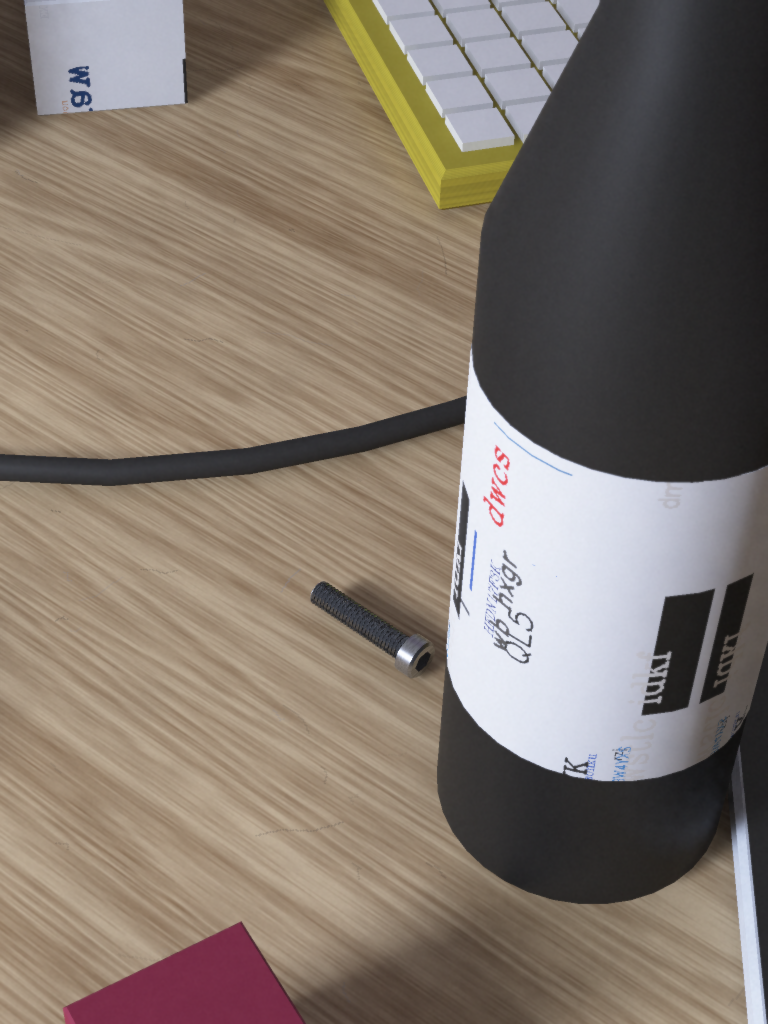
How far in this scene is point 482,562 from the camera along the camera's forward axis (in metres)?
0.313

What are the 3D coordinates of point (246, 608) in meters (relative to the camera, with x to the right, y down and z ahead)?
(-0.031, 0.022, 0.413)

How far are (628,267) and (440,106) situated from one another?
11.57 inches

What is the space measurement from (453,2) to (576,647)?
33.4 centimetres

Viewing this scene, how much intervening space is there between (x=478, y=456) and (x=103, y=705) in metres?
0.128

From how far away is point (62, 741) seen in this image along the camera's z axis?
15.12 inches

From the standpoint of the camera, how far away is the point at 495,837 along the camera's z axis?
355 millimetres

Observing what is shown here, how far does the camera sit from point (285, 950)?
34.9cm

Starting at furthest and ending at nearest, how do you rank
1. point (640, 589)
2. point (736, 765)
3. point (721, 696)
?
point (736, 765) → point (721, 696) → point (640, 589)

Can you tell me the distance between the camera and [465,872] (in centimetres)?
36.3

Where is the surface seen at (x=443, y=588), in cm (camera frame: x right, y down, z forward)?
(1.4, 1.8, 42.0)

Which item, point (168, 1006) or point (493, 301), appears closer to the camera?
point (493, 301)

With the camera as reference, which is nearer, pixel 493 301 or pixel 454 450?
pixel 493 301

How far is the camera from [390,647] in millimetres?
399

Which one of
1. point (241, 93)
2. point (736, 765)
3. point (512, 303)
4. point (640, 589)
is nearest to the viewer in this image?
point (512, 303)

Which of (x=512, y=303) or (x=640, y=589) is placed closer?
(x=512, y=303)

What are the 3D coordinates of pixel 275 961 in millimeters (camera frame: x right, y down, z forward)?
(-21, 87, 347)

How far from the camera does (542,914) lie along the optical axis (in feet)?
1.170

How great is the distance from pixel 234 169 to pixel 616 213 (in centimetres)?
30.1

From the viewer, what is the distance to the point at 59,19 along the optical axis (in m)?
0.537

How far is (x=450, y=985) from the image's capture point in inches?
13.57

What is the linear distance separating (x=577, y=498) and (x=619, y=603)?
23 millimetres

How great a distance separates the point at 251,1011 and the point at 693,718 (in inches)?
3.65
